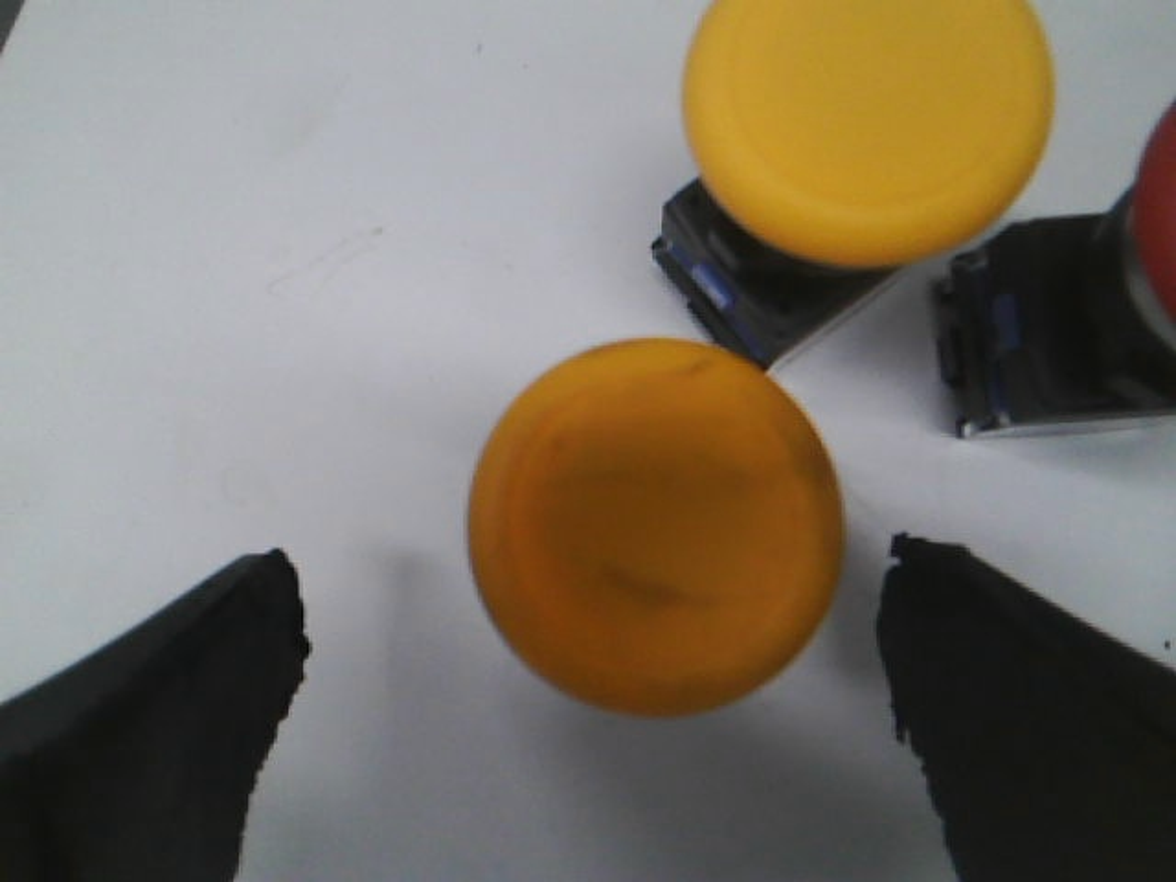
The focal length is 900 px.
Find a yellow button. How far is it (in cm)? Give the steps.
Location: (864, 133)
Edge pixels: (688, 133), (1046, 133)
Apparent size = 1046 - 688 = 358 px
Actual size ≈ 3.6 cm
Distance = focal length * actual size / apparent size = 900 * 3.6 / 358 = 9.1 cm
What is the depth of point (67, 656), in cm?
16.6
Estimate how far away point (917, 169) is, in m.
0.091
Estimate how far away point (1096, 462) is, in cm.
15.9
